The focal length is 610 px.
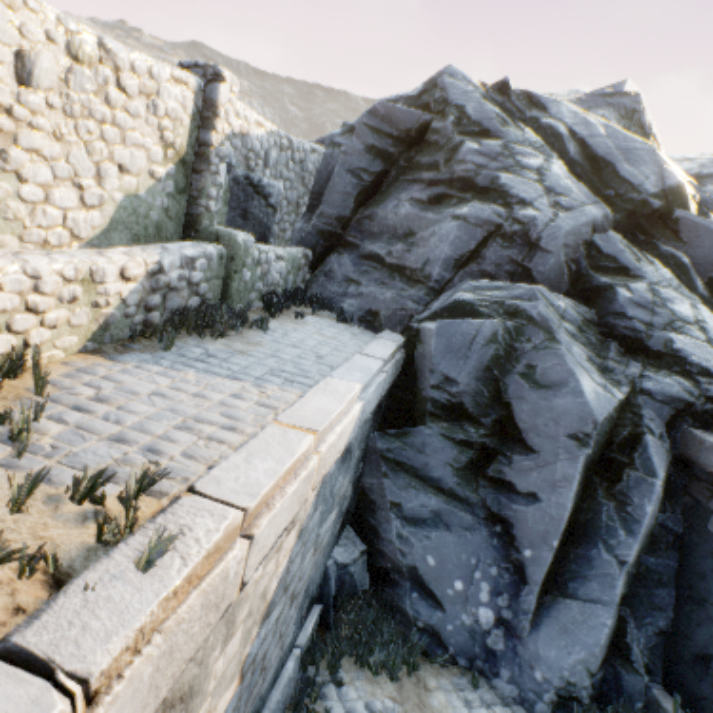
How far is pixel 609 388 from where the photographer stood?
8.36 metres

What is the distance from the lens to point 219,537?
2.89 m

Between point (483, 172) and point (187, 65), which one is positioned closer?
point (187, 65)

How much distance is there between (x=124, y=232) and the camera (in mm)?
7205

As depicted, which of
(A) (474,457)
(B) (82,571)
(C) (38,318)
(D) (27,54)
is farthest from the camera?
(A) (474,457)

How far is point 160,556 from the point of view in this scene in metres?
2.47

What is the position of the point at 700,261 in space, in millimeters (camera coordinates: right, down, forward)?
(5403, -1472, 10438)

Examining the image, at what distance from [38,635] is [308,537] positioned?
3.70 meters

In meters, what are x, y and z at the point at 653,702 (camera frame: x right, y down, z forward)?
(3.52, 4.17, 7.48)

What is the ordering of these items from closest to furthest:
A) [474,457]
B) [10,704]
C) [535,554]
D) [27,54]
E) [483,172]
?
[10,704]
[27,54]
[535,554]
[474,457]
[483,172]

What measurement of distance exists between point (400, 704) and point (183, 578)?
207 inches

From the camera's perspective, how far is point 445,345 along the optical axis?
835 centimetres

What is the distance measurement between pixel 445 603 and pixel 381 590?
1.06 meters

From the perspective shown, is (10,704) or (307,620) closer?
(10,704)

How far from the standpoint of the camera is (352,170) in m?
12.0

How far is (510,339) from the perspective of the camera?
336 inches

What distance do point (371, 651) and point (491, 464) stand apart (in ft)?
9.37

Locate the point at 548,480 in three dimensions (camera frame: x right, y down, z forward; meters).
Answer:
(2.39, 1.58, 7.92)

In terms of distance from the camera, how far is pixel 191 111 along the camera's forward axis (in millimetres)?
8006

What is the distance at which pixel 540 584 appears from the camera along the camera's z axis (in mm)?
7667

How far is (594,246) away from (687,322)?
1738 millimetres

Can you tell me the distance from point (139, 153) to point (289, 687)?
6307mm
